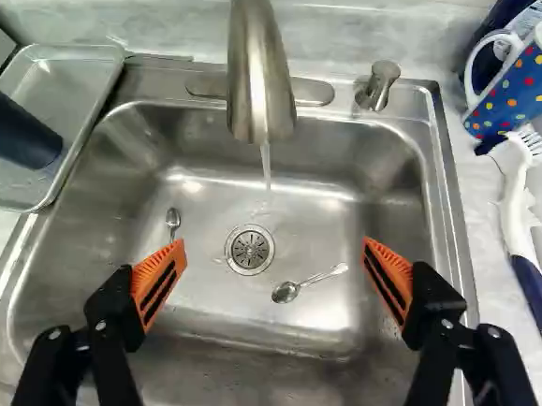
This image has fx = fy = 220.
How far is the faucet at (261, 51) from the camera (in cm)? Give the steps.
Real size ~ 4.0 cm
Edge pixels: (228, 53), (284, 51)
Apparent size = sqrt((284 - 228)**2 + (53 - 51)**2) = 56 px
Distance = focal length * real size / apparent size = 220 * 4.0 / 56 = 15.7 cm
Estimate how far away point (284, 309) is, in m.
0.454
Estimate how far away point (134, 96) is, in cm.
40.1
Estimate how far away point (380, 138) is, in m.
0.383
